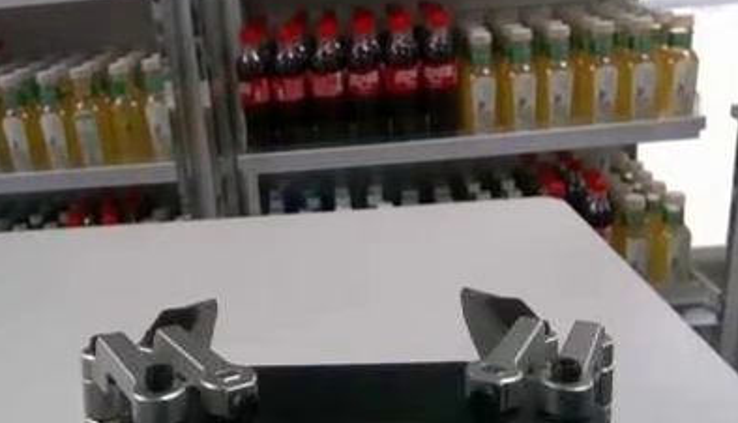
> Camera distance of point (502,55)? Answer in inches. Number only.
46.2
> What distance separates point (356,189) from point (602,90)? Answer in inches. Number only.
20.7
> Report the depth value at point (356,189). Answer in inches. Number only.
53.4
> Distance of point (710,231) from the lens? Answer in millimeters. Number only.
1710
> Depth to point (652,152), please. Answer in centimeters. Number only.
161.5
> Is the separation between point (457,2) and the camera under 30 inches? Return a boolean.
false
